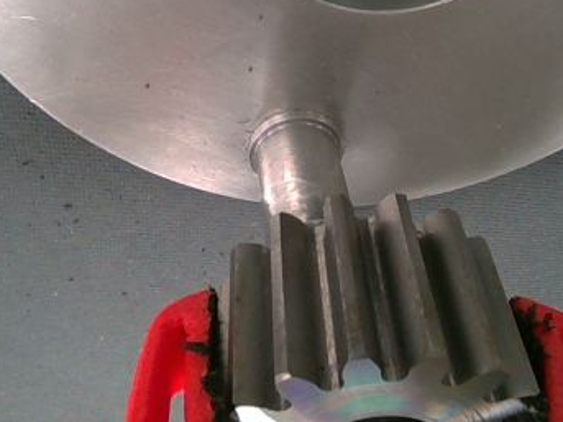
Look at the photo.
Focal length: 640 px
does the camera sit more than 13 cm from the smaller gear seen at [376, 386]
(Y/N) N.
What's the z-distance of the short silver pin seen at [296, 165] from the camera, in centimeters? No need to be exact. 10 cm.
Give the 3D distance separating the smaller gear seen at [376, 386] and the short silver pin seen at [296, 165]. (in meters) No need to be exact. 0.04 m.
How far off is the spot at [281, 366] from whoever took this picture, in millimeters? 74 mm.
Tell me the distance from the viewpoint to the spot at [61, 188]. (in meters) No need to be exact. 0.12 m.
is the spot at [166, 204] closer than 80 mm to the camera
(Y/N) N.
